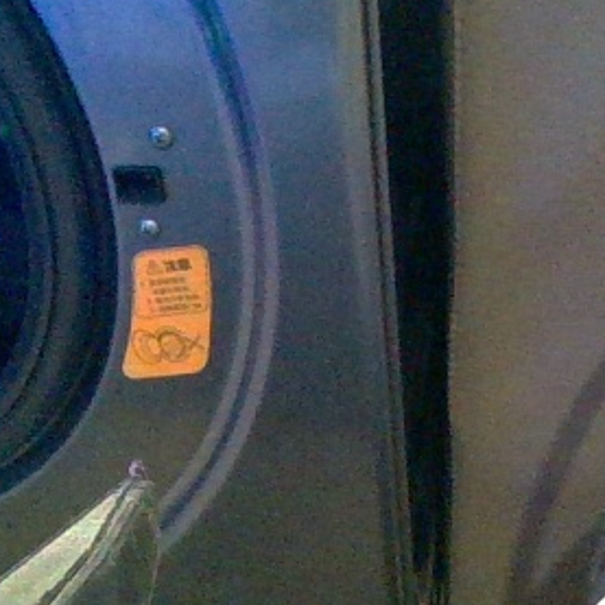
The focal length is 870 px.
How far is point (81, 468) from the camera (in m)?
0.397
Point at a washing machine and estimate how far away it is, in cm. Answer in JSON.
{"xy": [55, 138], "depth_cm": 31.7}
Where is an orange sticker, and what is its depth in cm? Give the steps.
Position in the image: (171, 317)
Edges: (132, 313), (210, 313)
Size in pixels = 210 - 132 = 78 px
Physical size ≈ 3.3 cm
Depth = focal length * physical size / size in pixels = 870 * 3.3 / 78 = 36.8 cm
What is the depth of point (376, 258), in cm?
32.9
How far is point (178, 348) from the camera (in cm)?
35.6
